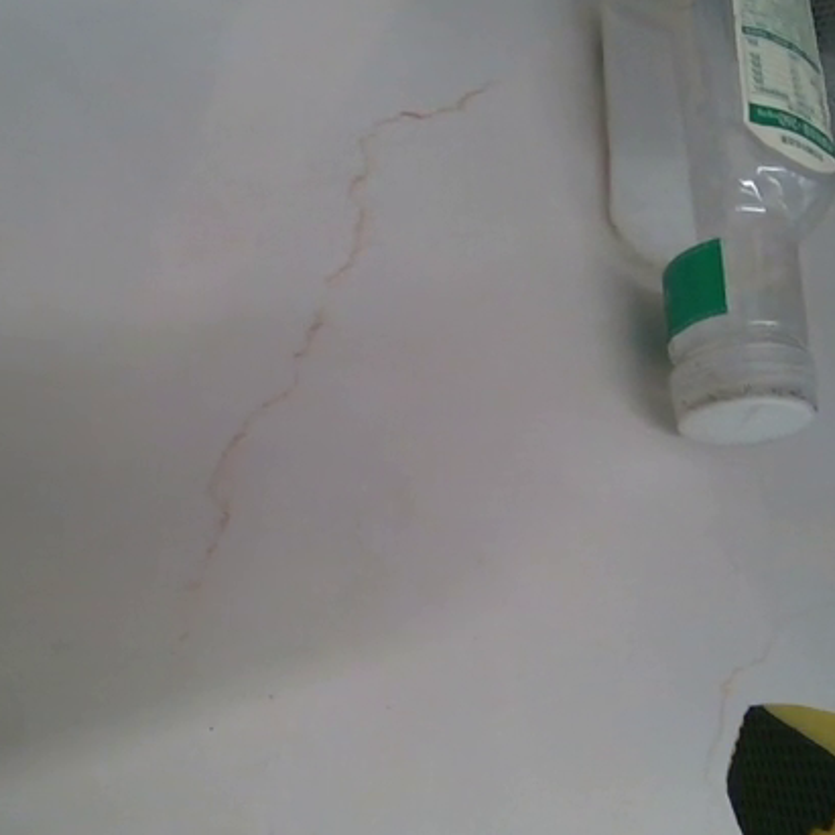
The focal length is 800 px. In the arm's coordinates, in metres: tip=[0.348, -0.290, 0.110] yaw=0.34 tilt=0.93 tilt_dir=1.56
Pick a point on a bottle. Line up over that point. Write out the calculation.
Bottle: at (722, 175)
Where the gripper would land: (154, 769)
Error right in the picture ≈ 0.154 m
Error up in the picture ≈ 0.171 m
Picture right, in the arm's axes = (cos(yaw), sin(yaw)) = (cos(0.34), sin(0.34)) = (0.943, 0.333)
Picture up, in the arm's axes = (-sin(yaw), cos(yaw)) = (-0.333, 0.943)
Move = error right × picture right + error up × picture up = 0.154 × (0.943, 0.333) + 0.171 × (-0.333, 0.943) = (0.088, 0.213) m
New position = tip + move = (0.348, -0.290) + (0.088, 0.213) = (0.436, -0.077) m
Distance to move = √(0.088² + 0.213²) = 0.230 m
Lined up already (within 0.02 m)? 0.230 ≥ 0.02, so no
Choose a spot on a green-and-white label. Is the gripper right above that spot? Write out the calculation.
Green-and-white label: at (787, 106)
Where the gripper would land: (154, 769)
Error right in the picture ≈ 0.168 m
Error up in the picture ≈ 0.191 m
Picture right, in the arm's axes = (cos(yaw), sin(yaw)) = (cos(0.34), sin(0.34)) = (0.943, 0.333)
Picture up, in the arm's axes = (-sin(yaw), cos(yaw)) = (-0.333, 0.943)
Move = error right × picture right + error up × picture up = 0.168 × (0.943, 0.333) + 0.191 × (-0.333, 0.943) = (0.095, 0.236) m
New position = tip + move = (0.348, -0.290) + (0.095, 0.236) = (0.443, -0.054) m
Distance to move = √(0.095² + 0.236²) = 0.254 m
Lined up (within 0.02 m)? 0.254 ≥ 0.02, so no
